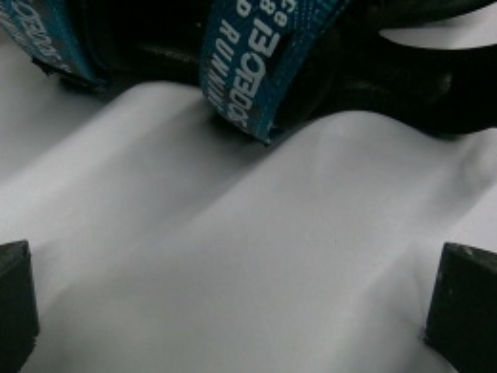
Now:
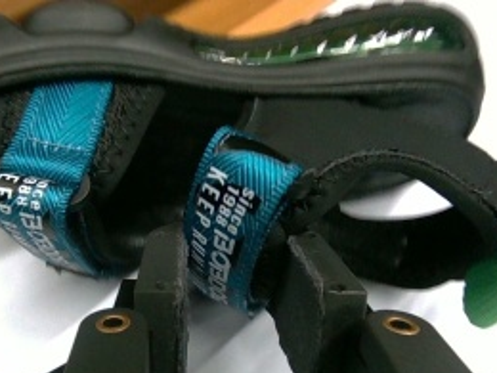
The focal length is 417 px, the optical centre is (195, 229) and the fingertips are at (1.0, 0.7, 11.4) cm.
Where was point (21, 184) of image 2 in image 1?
out of view
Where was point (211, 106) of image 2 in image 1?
out of view
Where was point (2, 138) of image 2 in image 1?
out of view
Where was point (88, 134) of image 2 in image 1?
out of view
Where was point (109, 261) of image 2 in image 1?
[110, 66]
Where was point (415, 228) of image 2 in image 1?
[466, 62]
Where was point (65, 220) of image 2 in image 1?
out of view
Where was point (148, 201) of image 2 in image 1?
out of view
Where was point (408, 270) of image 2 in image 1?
[447, 110]
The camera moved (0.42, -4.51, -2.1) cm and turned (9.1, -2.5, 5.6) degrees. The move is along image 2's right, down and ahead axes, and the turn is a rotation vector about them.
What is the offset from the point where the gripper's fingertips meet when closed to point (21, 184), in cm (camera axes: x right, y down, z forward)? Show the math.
Match in image 1: out of view, so can't triangulate
Depth: about 11.9 cm
Right of the camera = (x - centre x) * depth / focal length = (21 - 195) * 11.9 / 417 = -5.0 cm
Down from the camera = (y - centre y) * depth / focal length = (184 - 229) * 11.9 / 417 = -1.3 cm
Offset = (right, down, depth) - fingertips = (-5.0, -1.3, 11.9) - (1.0, 0.7, 11.4) = (-6.0, -2.0, 0.5) cm
Between the fingers? no
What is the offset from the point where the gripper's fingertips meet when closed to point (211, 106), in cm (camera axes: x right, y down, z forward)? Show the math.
Match in image 1: out of view, so can't triangulate
Depth: about 12.4 cm
Right of the camera = (x - centre x) * depth / focal length = (211 - 195) * 12.4 / 417 = 0.5 cm
Down from the camera = (y - centre y) * depth / focal length = (106 - 229) * 12.4 / 417 = -3.7 cm
Offset = (right, down, depth) - fingertips = (0.5, -3.7, 12.4) - (1.0, 0.7, 11.4) = (-0.5, -4.4, 1.0) cm
Between the fingers? no
